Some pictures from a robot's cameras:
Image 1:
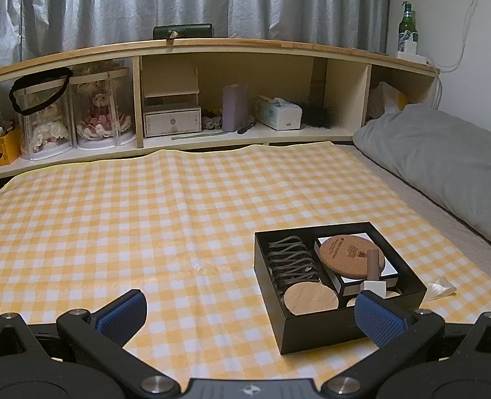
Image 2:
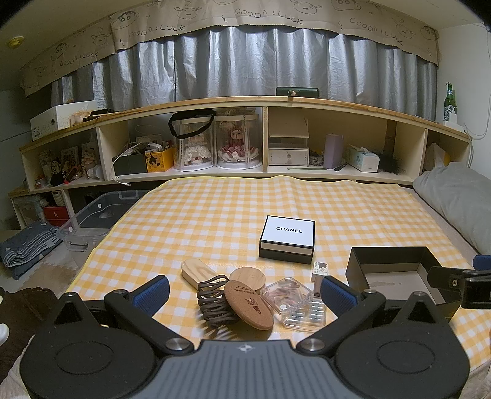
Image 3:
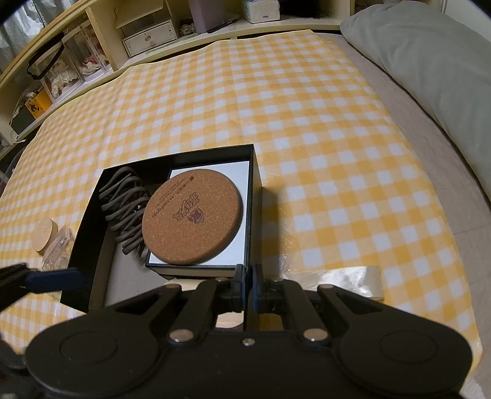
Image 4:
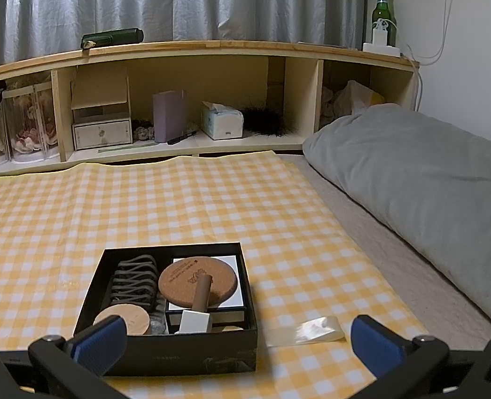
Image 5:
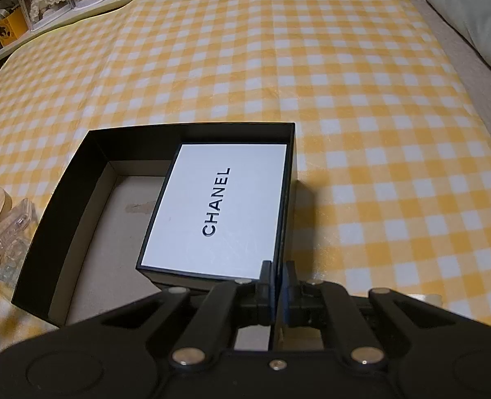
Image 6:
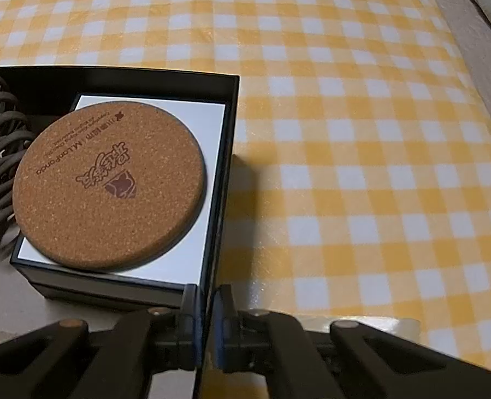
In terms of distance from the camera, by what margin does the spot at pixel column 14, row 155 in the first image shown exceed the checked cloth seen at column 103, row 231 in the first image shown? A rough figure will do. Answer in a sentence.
The gap is 22 cm.
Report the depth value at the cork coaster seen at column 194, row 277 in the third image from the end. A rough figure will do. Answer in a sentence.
The depth is 43 cm.
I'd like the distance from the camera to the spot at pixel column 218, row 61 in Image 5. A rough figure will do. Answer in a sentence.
The spot at pixel column 218, row 61 in Image 5 sits about 38 cm away.
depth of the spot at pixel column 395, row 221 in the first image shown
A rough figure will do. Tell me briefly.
Maybe 62 cm.
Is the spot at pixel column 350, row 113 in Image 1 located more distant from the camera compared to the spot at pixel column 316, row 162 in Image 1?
Yes.
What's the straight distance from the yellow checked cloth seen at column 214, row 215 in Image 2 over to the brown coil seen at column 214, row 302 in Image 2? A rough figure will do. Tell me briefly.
approx 34 cm
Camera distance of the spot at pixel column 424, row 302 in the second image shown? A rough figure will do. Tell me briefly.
7 cm from the camera.
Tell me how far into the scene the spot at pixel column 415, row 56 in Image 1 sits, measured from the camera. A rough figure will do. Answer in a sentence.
The camera is 93 cm from the spot at pixel column 415, row 56 in Image 1.
